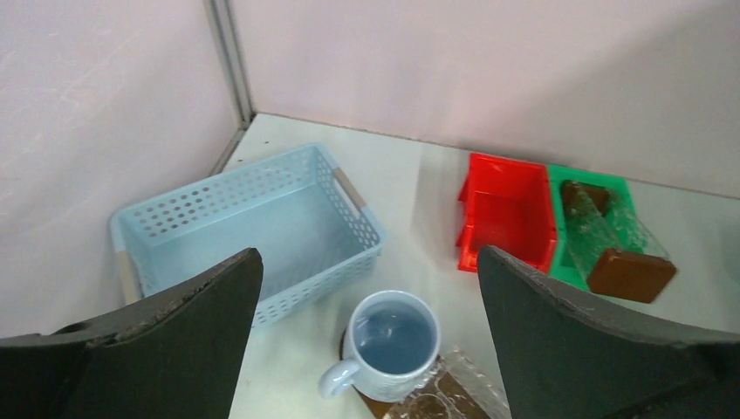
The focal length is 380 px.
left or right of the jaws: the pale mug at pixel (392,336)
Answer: Right.
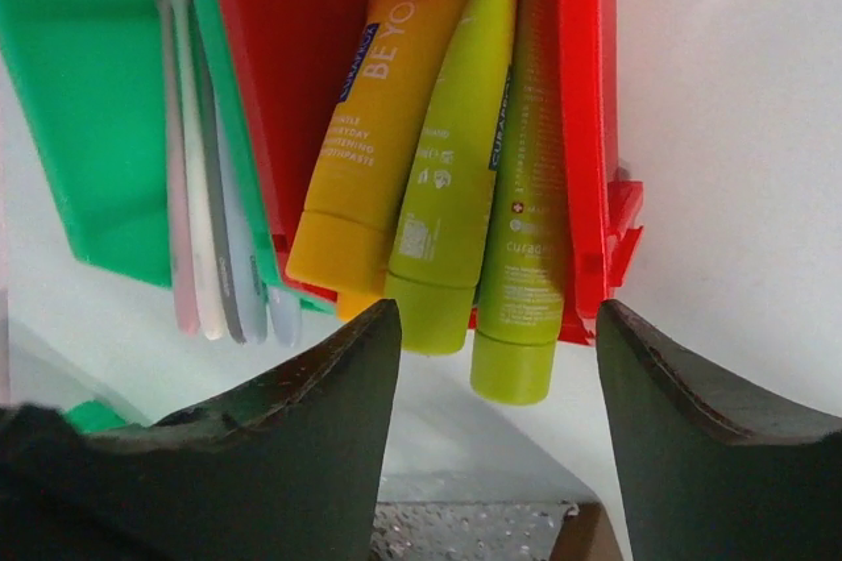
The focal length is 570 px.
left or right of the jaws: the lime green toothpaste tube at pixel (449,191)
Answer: Left.
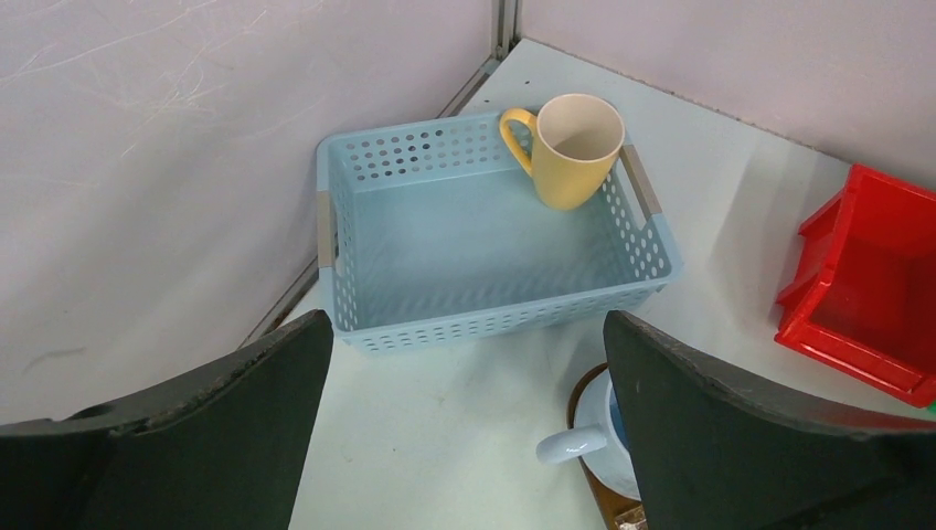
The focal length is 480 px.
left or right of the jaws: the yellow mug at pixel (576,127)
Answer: Right.
